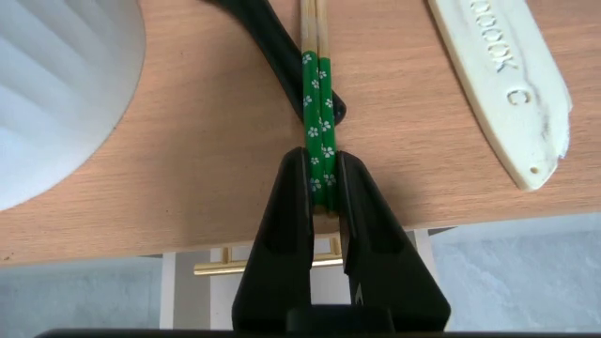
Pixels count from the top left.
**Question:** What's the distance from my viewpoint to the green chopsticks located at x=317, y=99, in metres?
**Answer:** 0.146

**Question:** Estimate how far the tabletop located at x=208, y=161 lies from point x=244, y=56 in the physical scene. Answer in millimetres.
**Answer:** 65

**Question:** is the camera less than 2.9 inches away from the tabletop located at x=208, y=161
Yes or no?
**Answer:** no

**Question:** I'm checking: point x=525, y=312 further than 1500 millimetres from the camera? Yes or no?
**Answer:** no

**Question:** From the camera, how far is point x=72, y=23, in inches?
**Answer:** 5.8

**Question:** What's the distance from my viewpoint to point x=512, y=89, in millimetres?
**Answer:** 146

